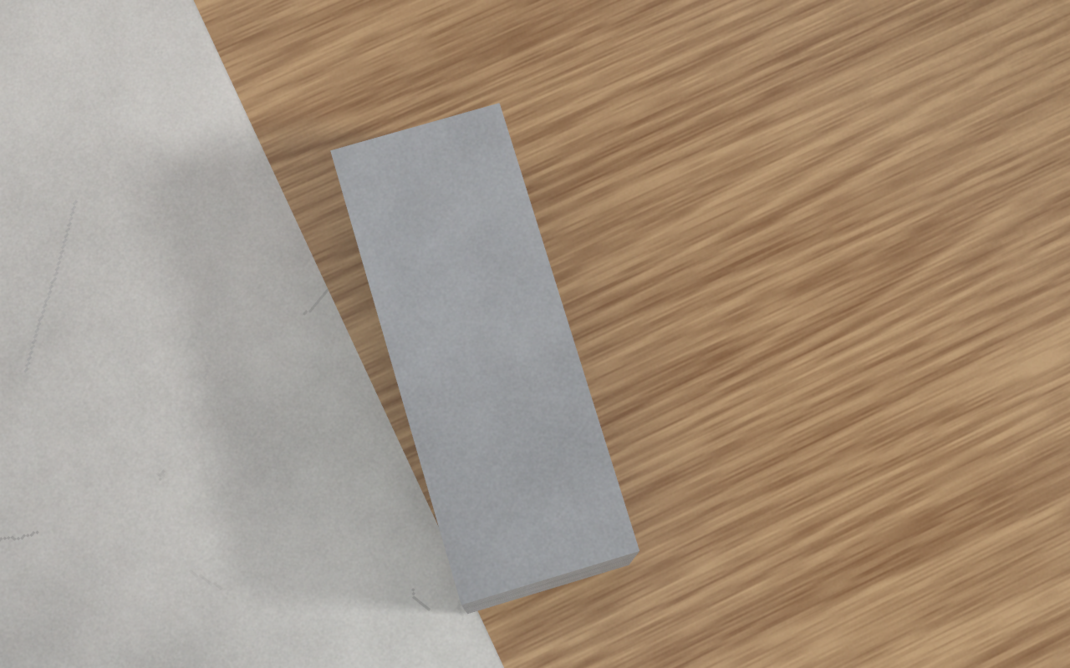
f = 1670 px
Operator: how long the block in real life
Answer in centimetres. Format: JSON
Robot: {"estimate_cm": 10.4}
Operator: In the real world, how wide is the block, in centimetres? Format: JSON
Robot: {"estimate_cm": 3.8}
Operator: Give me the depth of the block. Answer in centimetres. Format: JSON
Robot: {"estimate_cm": 35.5}
